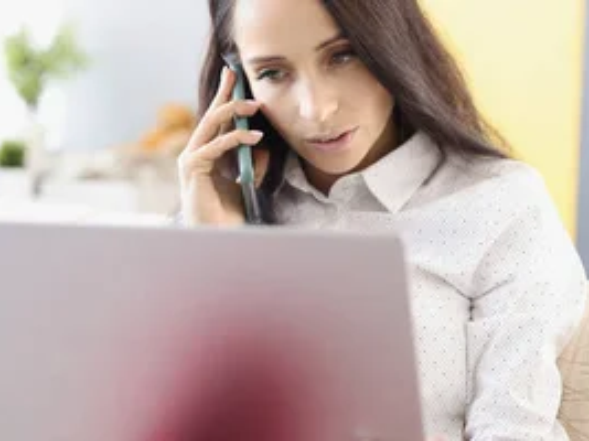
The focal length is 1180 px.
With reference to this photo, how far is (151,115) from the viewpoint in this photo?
3829 mm

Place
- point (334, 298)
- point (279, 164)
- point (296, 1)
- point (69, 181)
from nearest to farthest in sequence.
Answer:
1. point (334, 298)
2. point (296, 1)
3. point (279, 164)
4. point (69, 181)

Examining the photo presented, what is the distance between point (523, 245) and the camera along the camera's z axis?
3.57 feet

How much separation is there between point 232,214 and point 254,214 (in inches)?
1.0

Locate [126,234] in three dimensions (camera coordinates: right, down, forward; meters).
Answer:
(-0.10, 0.01, 0.69)

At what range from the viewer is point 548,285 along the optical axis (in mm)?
1057

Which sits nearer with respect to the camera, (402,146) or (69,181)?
(402,146)

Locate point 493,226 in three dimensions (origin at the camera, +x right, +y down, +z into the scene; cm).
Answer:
(18, 1, 110)

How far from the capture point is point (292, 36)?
106 cm

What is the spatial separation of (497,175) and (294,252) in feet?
1.77

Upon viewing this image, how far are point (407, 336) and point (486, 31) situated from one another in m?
2.20

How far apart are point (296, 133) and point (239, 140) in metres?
0.06

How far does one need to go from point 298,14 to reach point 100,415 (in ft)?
1.42

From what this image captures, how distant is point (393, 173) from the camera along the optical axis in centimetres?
117

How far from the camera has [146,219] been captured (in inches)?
60.8

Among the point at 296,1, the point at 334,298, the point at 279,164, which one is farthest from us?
the point at 279,164

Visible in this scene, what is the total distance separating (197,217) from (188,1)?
253 centimetres

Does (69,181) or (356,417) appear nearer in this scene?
(356,417)

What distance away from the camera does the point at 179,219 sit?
1316 mm

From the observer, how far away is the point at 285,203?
50.1 inches

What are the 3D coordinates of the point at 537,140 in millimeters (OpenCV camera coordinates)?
(550, -183, 2706)

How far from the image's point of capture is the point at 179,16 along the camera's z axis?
3.69m

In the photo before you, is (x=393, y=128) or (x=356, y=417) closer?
(x=356, y=417)
